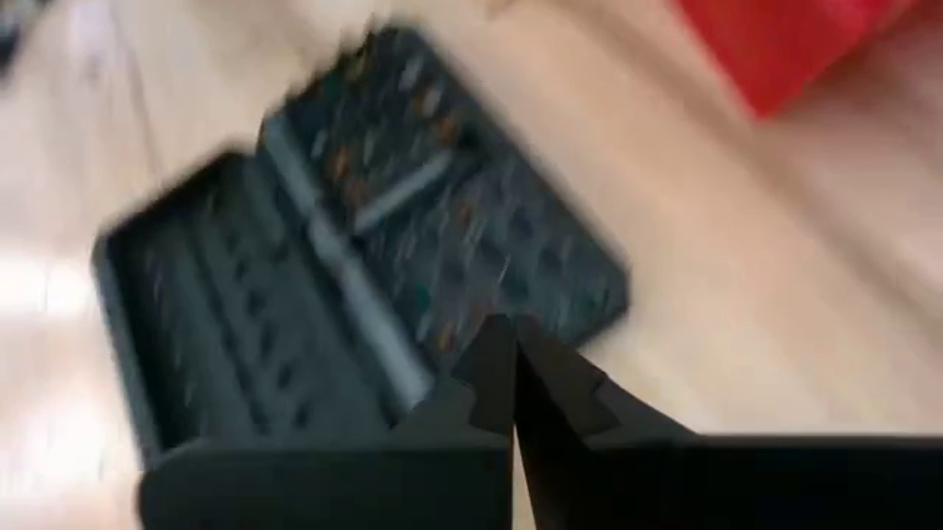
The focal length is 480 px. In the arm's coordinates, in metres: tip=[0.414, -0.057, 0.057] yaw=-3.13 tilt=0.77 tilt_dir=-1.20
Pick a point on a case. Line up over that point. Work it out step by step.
Case: at (370, 251)
Going straight down, the gripper lands at: (558, 380)
Offset right in the image: about -0.070 m
Offset up in the image: about 0.052 m
Image right, in the arm's axes = (cos(yaw), sin(yaw)) = (cos(-3.13), sin(-3.13)) = (-1.000, -0.012)
Image up, in the arm's axes = (-sin(yaw), cos(yaw)) = (0.012, -1.000)
Move = offset right * image right + offset up * image up = -0.070 * (-1.000, -0.012) + 0.052 * (0.012, -1.000) = (0.071, -0.051) m
Goal = tip + move = (0.414, -0.057) + (0.071, -0.051) = (0.485, -0.108) m
Length of the move = sqrt(0.071^2 + (-0.051)^2) = 0.087 m
Lined up before the move (within 0.02 m)? 0.087 >= 0.02, so no
